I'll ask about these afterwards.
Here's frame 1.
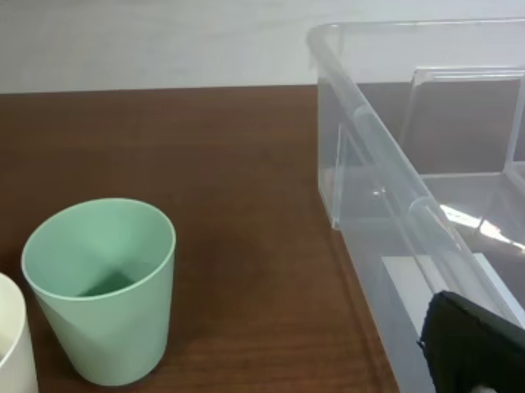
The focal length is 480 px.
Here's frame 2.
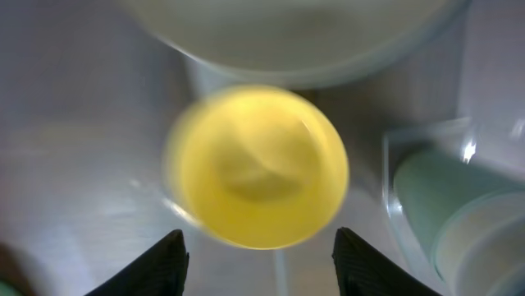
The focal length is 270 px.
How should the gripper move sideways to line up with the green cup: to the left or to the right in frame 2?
right
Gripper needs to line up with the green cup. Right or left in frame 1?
left
